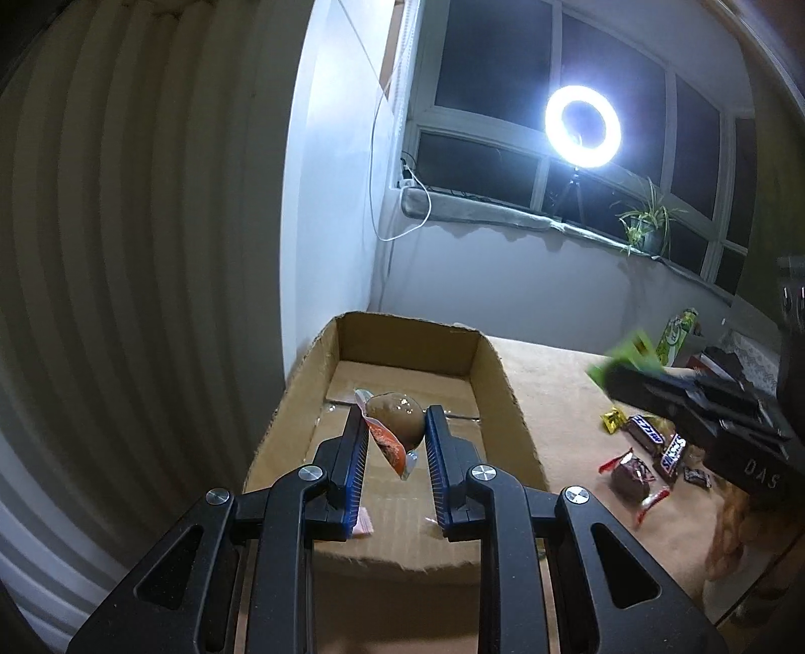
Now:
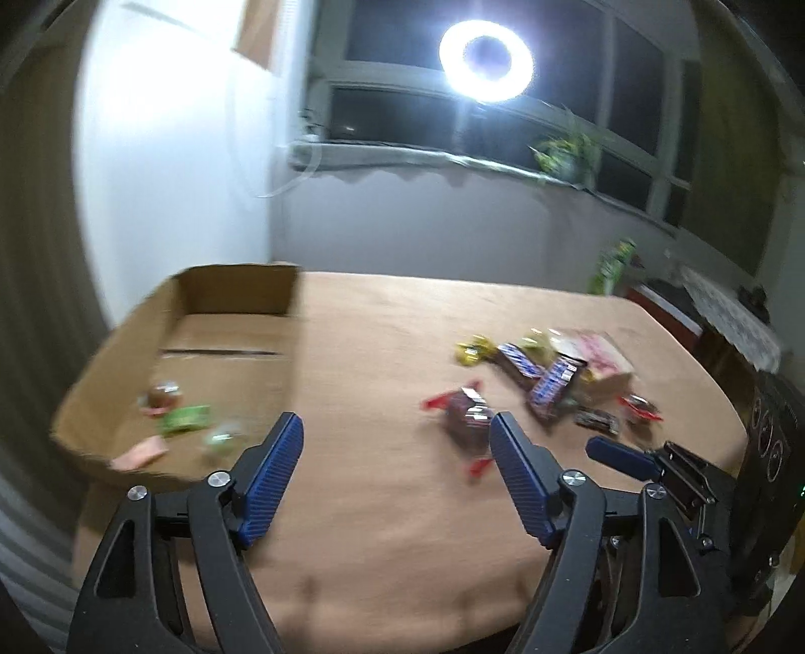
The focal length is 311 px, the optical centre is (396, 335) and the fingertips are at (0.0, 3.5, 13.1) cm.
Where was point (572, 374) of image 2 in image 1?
[685, 441]
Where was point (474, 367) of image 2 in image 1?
[614, 435]
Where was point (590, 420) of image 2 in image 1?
[693, 477]
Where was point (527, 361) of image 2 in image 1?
[652, 430]
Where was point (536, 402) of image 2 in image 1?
[666, 464]
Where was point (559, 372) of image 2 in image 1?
[677, 439]
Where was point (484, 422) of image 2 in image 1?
[646, 480]
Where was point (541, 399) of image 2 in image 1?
[670, 461]
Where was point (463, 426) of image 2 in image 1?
[636, 485]
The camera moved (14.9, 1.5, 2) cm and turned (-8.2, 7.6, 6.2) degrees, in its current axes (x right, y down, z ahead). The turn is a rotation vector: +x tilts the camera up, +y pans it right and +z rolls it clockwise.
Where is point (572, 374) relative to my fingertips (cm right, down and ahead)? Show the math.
Match in image 1: (685, 441)
Lens distortion: too large to triangulate
Depth ≈ 24.8 cm
Right of the camera ≈ 16.1 cm
Down from the camera ≈ 3.5 cm
From the fingertips = (right, down, depth) - fingertips = (16.1, 3.5, 24.8) - (0.0, 3.5, 13.1) = (16.1, 0.0, 11.7) cm
Between the fingers? no
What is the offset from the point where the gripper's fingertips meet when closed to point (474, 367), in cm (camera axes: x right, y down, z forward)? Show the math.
Match in image 1: (614, 435)
Lens distortion: too large to triangulate
Depth ≈ 31.5 cm
Right of the camera ≈ 8.1 cm
Down from the camera ≈ 3.3 cm
From the fingertips = (right, down, depth) - fingertips = (8.1, 3.3, 31.5) - (0.0, 3.5, 13.1) = (8.1, -0.2, 18.4) cm
Between the fingers? no
